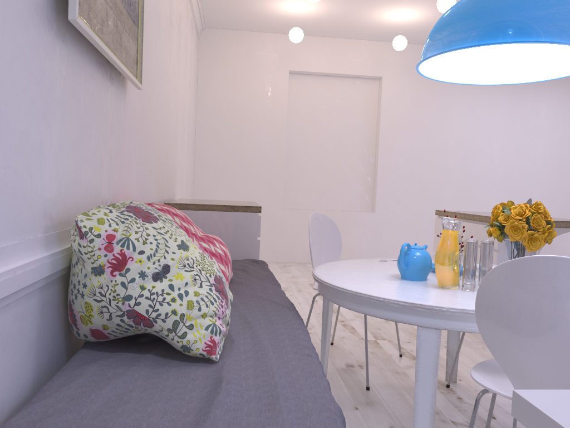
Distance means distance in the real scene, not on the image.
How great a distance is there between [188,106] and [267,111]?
1.39 meters

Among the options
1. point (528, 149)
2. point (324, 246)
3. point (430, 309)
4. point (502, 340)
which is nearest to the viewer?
point (502, 340)

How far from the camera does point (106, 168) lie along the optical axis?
194 cm

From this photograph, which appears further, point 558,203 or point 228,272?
point 558,203

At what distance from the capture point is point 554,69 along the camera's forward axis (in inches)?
69.7

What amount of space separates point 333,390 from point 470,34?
172 centimetres

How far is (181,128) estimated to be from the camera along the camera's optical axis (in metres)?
4.58

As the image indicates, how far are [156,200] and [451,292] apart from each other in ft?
6.84

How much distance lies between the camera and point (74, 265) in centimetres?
139

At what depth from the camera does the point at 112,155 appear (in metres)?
2.03

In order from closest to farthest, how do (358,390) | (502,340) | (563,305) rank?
(563,305), (502,340), (358,390)

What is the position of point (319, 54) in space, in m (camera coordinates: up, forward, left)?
(2.05, 6.35, -0.44)

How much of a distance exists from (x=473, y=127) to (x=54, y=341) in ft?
20.6

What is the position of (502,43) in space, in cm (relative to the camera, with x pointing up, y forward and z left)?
(48, 140, -61)

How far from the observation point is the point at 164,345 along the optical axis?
1.50 metres

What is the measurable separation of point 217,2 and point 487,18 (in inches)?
175

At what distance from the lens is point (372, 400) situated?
2320mm

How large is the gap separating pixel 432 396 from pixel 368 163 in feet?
17.2

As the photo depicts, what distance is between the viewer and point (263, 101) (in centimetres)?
631

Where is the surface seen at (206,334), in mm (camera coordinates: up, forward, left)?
(-334, 1376, 220)

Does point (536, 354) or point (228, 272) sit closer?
point (536, 354)

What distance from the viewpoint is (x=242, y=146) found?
6.32 meters

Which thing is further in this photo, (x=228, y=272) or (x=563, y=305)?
(x=228, y=272)
